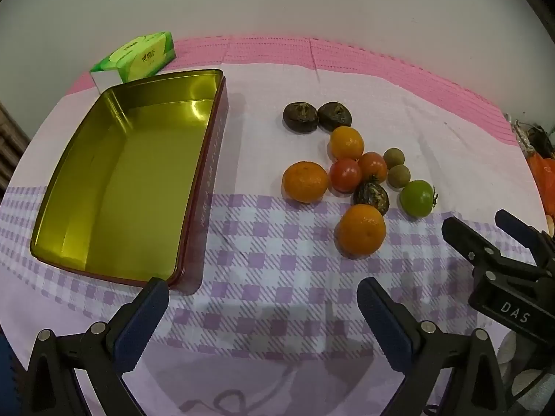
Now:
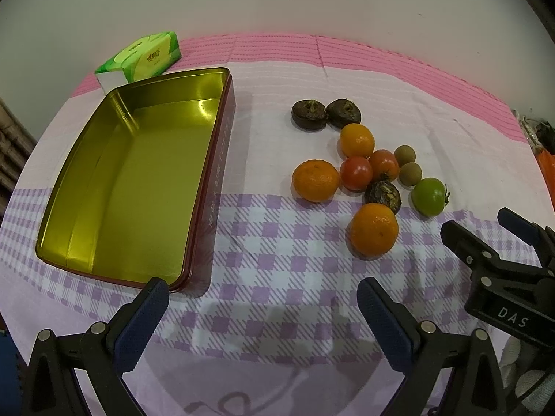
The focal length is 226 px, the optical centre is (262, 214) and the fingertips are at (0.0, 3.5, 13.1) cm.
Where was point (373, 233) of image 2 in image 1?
[361, 233]
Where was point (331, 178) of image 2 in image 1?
[320, 180]
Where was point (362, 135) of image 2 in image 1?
[352, 138]
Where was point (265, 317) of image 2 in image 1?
[255, 315]
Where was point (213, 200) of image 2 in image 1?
[205, 199]
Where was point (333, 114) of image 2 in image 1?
[324, 117]
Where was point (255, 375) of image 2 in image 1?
[248, 372]
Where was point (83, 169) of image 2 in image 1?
[77, 168]
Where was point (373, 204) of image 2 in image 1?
[362, 205]
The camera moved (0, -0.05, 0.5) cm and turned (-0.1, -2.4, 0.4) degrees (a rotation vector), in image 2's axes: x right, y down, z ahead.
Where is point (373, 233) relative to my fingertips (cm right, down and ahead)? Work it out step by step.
In image 1: (361, 233)
Lens distortion: small
Corrected for the turn = (361, 233) rotated by (0.1, 2.4, -0.4) degrees = (373, 232)
Disparity in y = 232 − 233 = -1 px, too small to triangulate
Estimated depth ≈ 15.0 cm
Right of the camera ≈ 8.1 cm
Down from the camera ≈ 1.3 cm
Offset = (right, down, depth) − fingertips = (8.1, 1.3, 15.0) − (0.0, 3.5, 13.1) = (8.1, -2.2, 1.9) cm
Between the fingers? no
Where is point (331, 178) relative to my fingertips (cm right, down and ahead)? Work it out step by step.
In image 1: (320, 180)
Lens distortion: small
Corrected for the turn = (320, 180) rotated by (0.1, 2.4, -0.4) degrees = (330, 179)
Disparity in x = 330 − 331 = -1 px, too small to triangulate
Estimated depth ≈ 17.2 cm
Right of the camera ≈ 5.4 cm
Down from the camera ≈ -2.8 cm
Offset = (right, down, depth) − fingertips = (5.4, -2.8, 17.2) − (0.0, 3.5, 13.1) = (5.4, -6.3, 4.1) cm
Between the fingers? no
